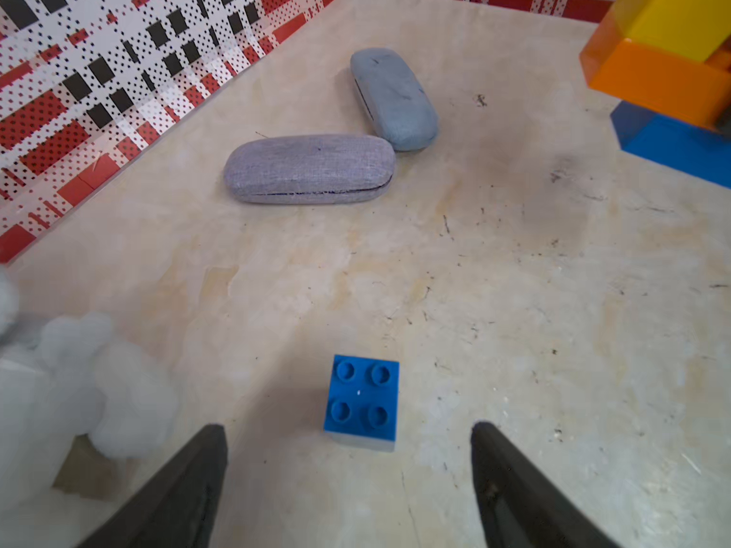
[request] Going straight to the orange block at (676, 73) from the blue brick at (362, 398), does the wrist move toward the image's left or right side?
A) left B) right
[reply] B)
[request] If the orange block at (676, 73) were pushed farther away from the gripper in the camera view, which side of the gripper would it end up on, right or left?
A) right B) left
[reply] A)
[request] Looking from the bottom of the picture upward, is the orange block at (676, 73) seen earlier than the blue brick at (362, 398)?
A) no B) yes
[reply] A)
